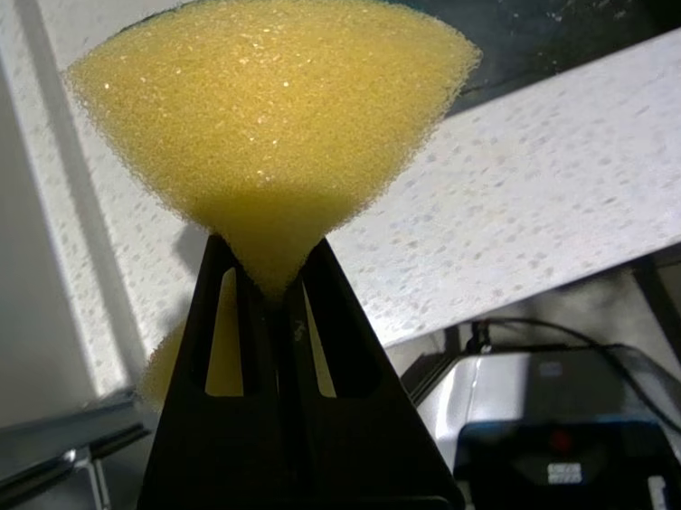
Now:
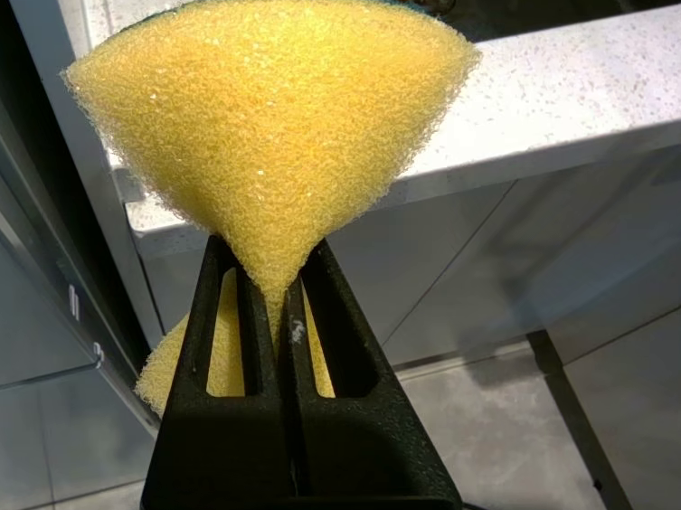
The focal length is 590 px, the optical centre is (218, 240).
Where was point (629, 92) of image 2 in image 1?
out of view
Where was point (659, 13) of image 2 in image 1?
out of view
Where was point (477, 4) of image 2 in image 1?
out of view
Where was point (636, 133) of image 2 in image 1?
out of view
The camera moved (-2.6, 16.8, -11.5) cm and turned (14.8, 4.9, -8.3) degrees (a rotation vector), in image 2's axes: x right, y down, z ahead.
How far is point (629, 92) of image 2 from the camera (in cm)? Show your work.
Match in image 1: out of view, so can't triangulate
Depth ≈ 42.3 cm
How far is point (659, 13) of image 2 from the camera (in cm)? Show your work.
Match in image 1: out of view, so can't triangulate
Depth ≈ 45.9 cm
